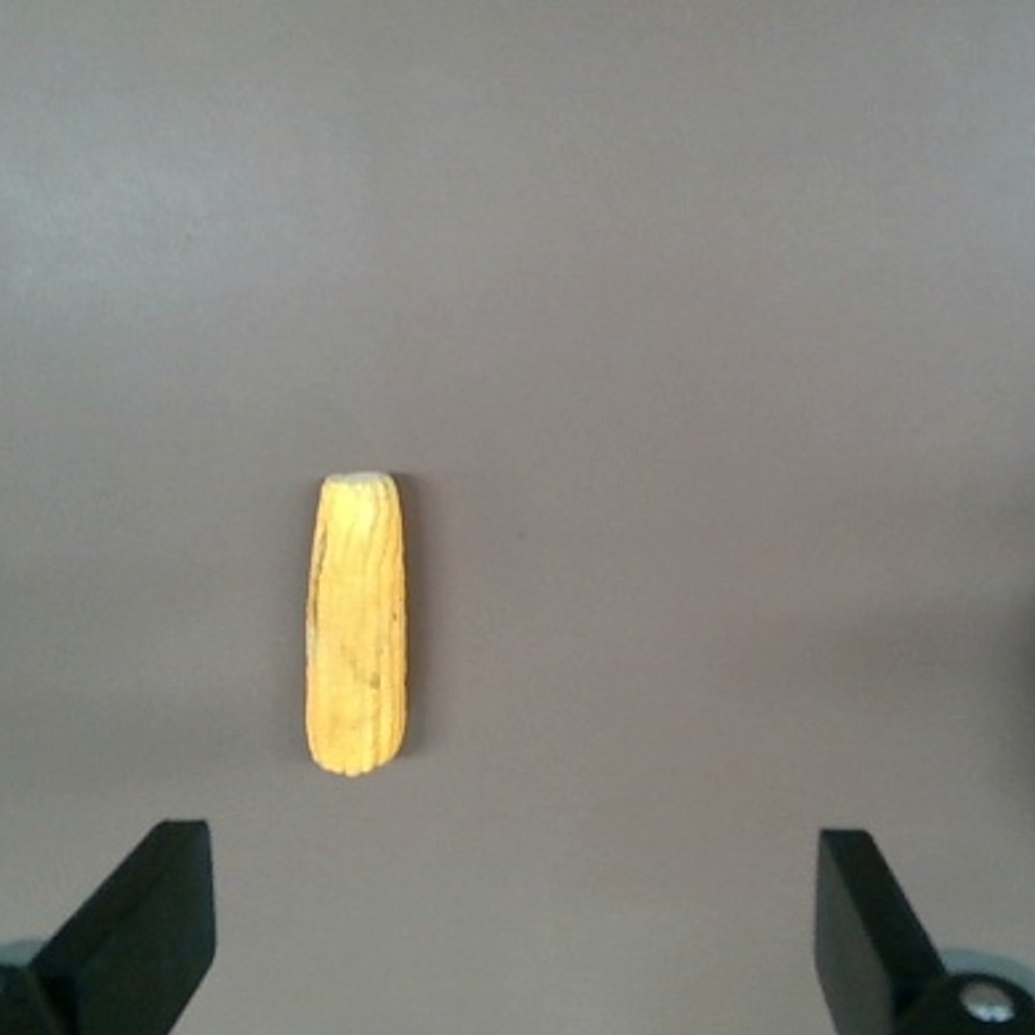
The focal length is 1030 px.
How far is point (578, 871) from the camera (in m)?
0.580
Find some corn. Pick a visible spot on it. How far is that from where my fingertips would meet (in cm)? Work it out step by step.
Where the fingertips would meet: at (524, 852), depth ≈ 16.4 cm
Corn: at (357, 586), depth ≈ 50.9 cm
Forward = object depth - fingertip depth = 50.9 - 16.4 = 34.5 cm
Right of the fingertips ≈ -10.5 cm
Down from the fingertips ≈ -0.6 cm
Straight-line distance = √(forward² + right² + down²) = √(34.5² + (-10.5)² + (-0.6)²) = 36.1 cm
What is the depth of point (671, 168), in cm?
50.9
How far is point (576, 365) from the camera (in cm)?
52.8
